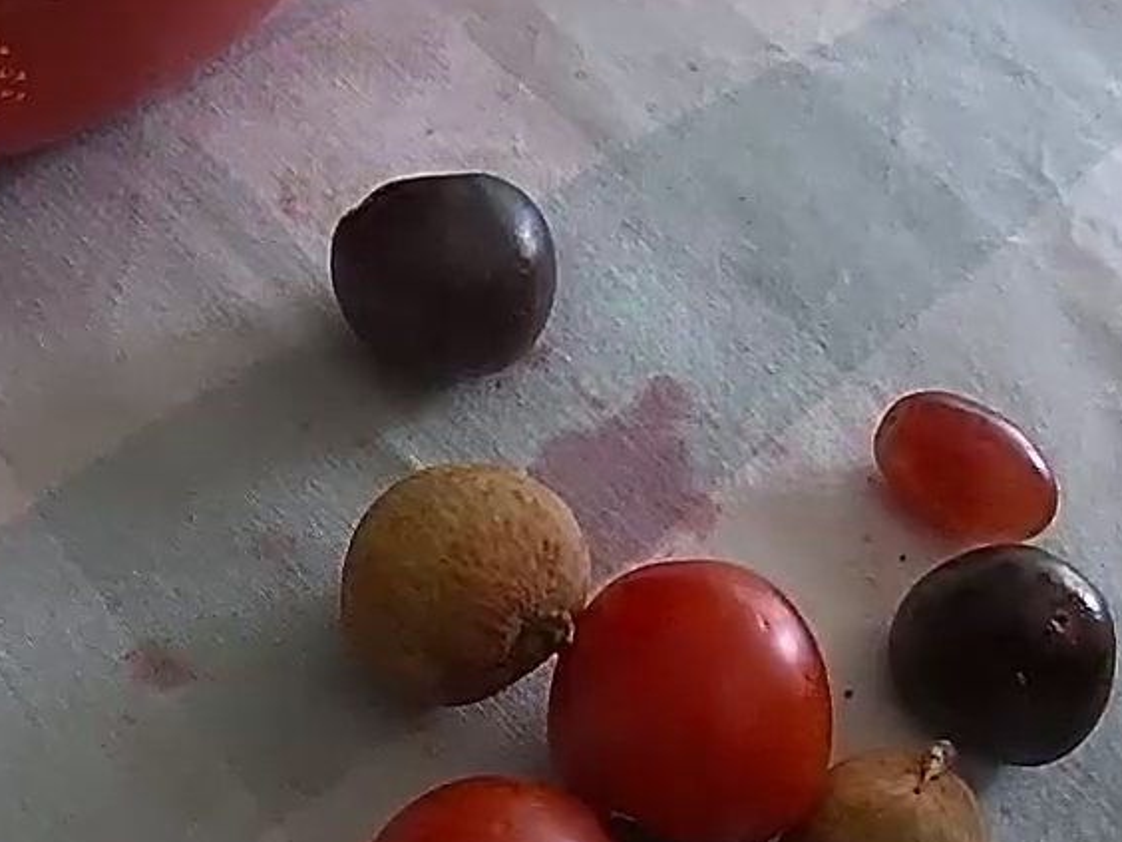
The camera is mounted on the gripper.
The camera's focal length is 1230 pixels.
If a horizontal line swept up the image from its bottom edge, which would it touch first, the longans or the plums? -> the longans
Sorting the plums and the longans by pixel row counted from the top, largest first, which ends up first in the list: the plums or the longans? -> the longans
On the horizontal interval spanning the centers of the plums and the reddish stain, which end, left or right, is the plums at? -> left
Which way does the longans slide in the picture if it's pulled away from the reddish stain, right or left? -> left
